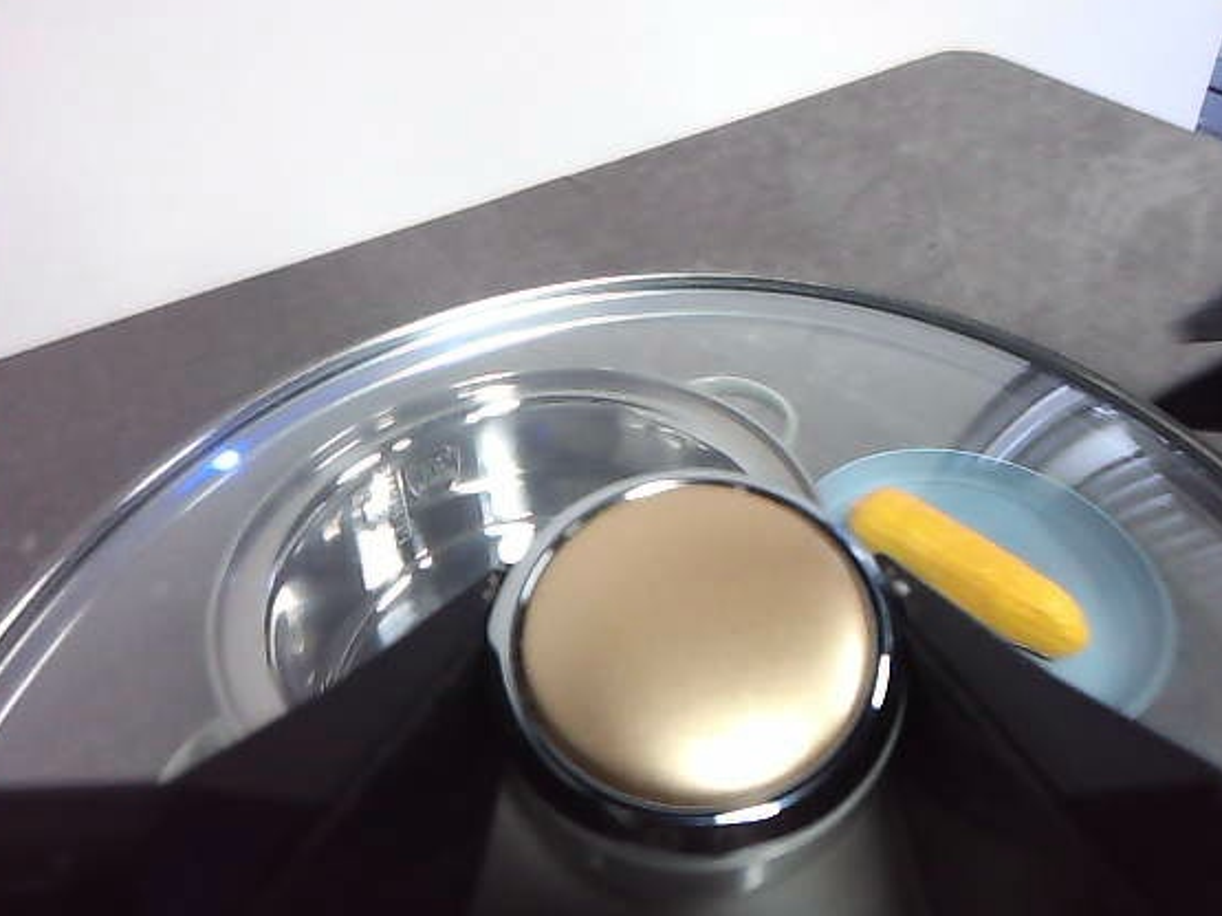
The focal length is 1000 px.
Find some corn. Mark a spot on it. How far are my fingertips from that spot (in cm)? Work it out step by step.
Where the fingertips would meet: at (693, 590), depth: about 13.3 cm
Corn: at (965, 569), depth: about 52.7 cm
Ahead = object depth - fingertip depth = 52.7 - 13.3 = 39.4 cm
Right of the fingertips: about 14.3 cm
Down from the fingertips: about 6.8 cm
Straight-line distance = sqrt(ahead^2 + right^2 + down^2) = sqrt(39.4^2 + 14.3^2 + 6.8^2) = 42.5 cm
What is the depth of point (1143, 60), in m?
1.460
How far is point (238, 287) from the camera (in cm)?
79.3
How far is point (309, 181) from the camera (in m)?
0.796
